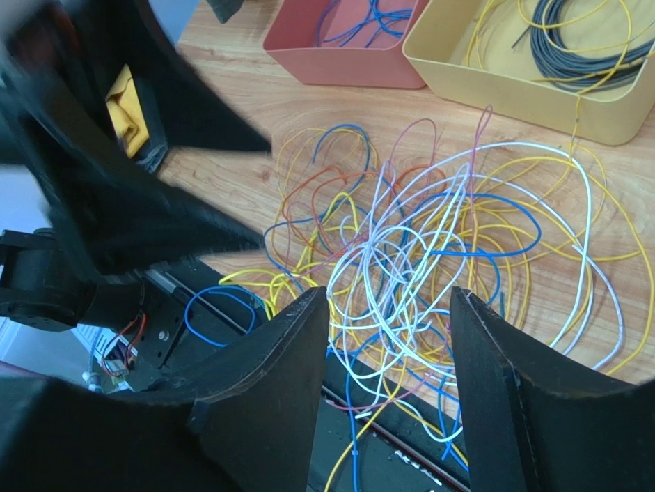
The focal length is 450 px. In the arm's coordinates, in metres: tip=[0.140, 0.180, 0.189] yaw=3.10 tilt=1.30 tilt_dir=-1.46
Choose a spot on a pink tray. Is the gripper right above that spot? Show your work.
Pink tray: at (327, 65)
Going straight down, the gripper lands at: (521, 364)
Offset right in the picture ~ -0.145 m
Offset up in the picture ~ 0.288 m
Picture right, in the arm's axes = (cos(yaw), sin(yaw)) = (cos(3.10), sin(3.10)) = (-0.999, 0.042)
Picture up, in the arm's axes = (-sin(yaw), cos(yaw)) = (-0.042, -0.999)
Move = offset right * picture right + offset up * picture up = -0.145 * (-0.999, 0.042) + 0.288 * (-0.042, -0.999) = (0.133, -0.294) m
Target = tip + move = (0.140, 0.180) + (0.133, -0.294) = (0.273, -0.114) m
Distance to move = sqrt(0.133**2 + (-0.294)**2) = 0.323 m
Lined up (within 0.02 m)? 0.323 >= 0.02, so no
